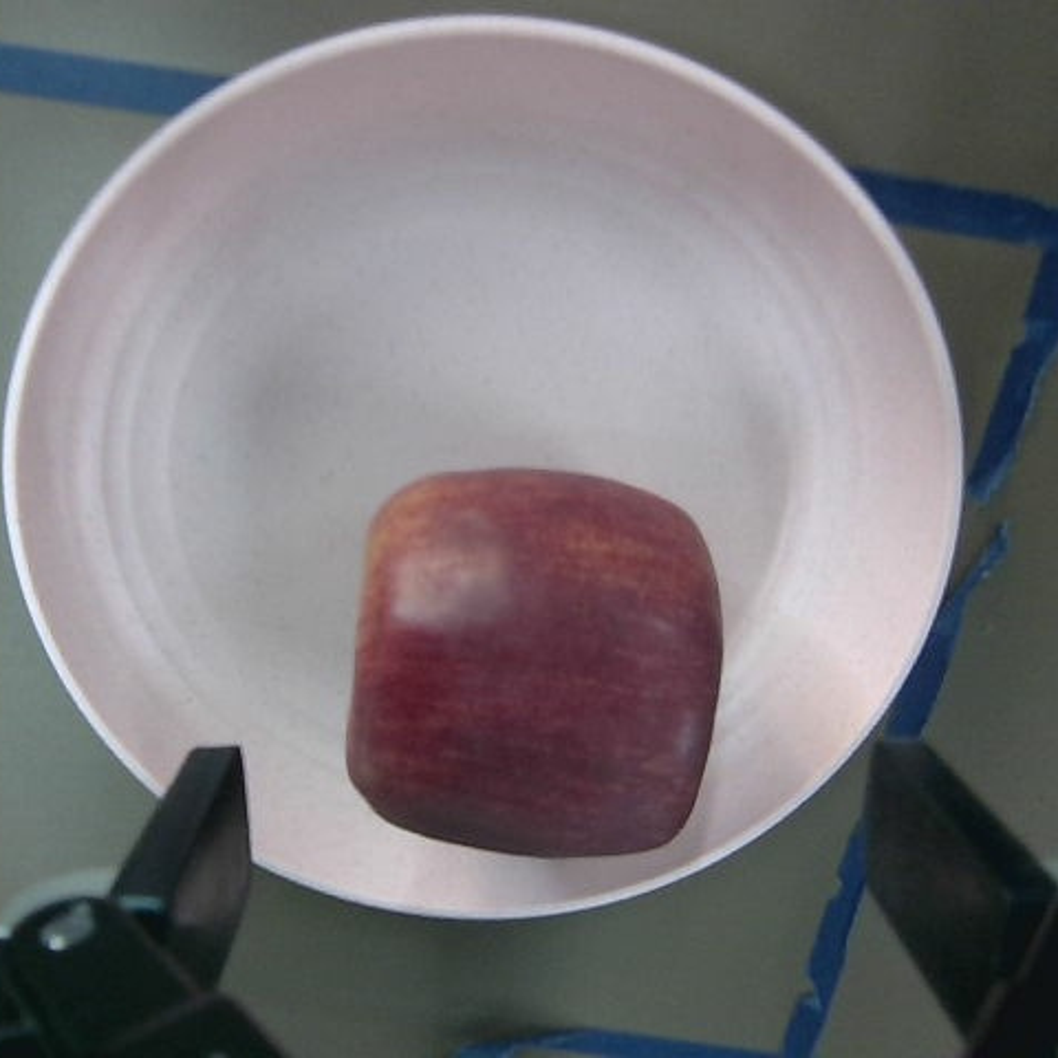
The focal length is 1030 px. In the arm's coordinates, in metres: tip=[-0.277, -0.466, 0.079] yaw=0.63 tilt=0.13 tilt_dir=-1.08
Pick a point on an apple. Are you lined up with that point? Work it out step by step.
Apple: pixel (536, 666)
Spot straight below the gripper: (550, 739)
Error right in the image ≈ -0.003 m
Error up in the image ≈ 0.012 m
Image right, in the arm's axes = (cos(yaw), sin(yaw)) = (cos(0.63), sin(0.63)) = (0.808, 0.589)
Image up, in the arm's axes = (-sin(yaw), cos(yaw)) = (-0.589, 0.808)
Move = error right * image right + error up * image up = -0.003 * (0.808, 0.589) + 0.012 * (-0.589, 0.808) = (-0.009, 0.008) m
Goal = tip + move = (-0.277, -0.466) + (-0.009, 0.008) = (-0.286, -0.458) m
Distance to move = sqrt((-0.009)^2 + 0.008^2) = 0.012 m
Lined up (within 0.02 m)? 0.012 < 0.02, so yes
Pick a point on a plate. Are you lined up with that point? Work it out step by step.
Plate: pixel (463, 241)
Spot straight below the gripper: (550, 739)
Error right in the image ≈ -0.016 m
Error up in the image ≈ 0.075 m
Image right, in the arm's axes = (cos(yaw), sin(yaw)) = (cos(0.63), sin(0.63)) = (0.808, 0.589)
Image up, in the arm's axes = (-sin(yaw), cos(yaw)) = (-0.589, 0.808)
Move = error right * image right + error up * image up = -0.016 * (0.808, 0.589) + 0.075 * (-0.589, 0.808) = (-0.057, 0.051) m
Goal = tip + move = (-0.277, -0.466) + (-0.057, 0.051) = (-0.334, -0.415) m
Distance to move = sqrt((-0.057)^2 + 0.051^2) = 0.076 m
Lined up (within 0.02 m)? 0.076 >= 0.02, so no
